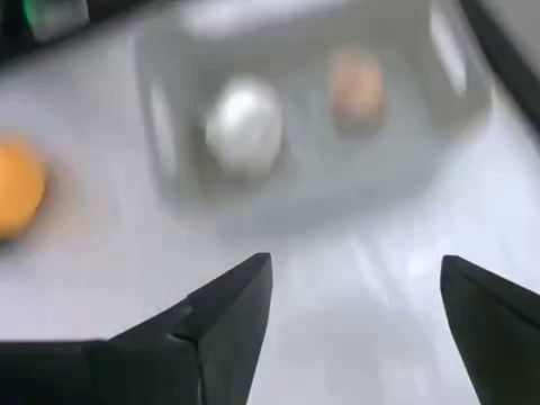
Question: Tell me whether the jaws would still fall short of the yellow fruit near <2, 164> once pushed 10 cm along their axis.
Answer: yes

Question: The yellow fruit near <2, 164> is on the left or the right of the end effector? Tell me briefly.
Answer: left

